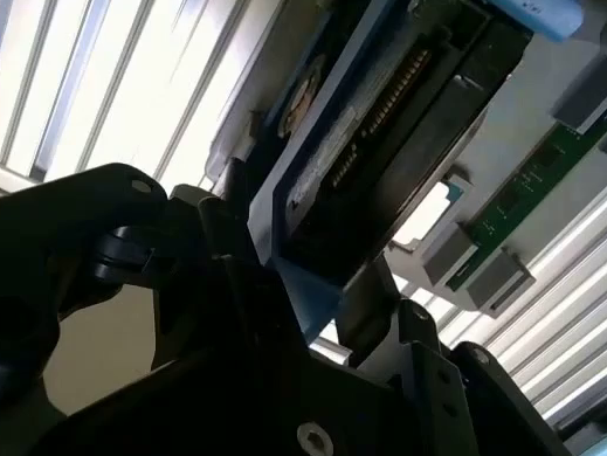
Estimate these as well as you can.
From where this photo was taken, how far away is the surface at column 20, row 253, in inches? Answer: 2.7 inches
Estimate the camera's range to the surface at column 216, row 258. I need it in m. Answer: 0.094 metres
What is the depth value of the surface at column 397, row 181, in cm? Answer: 10.3 centimetres
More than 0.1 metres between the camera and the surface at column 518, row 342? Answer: yes
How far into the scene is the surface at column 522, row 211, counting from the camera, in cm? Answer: 25.0 centimetres
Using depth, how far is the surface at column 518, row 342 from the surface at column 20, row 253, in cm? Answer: 34.8 centimetres
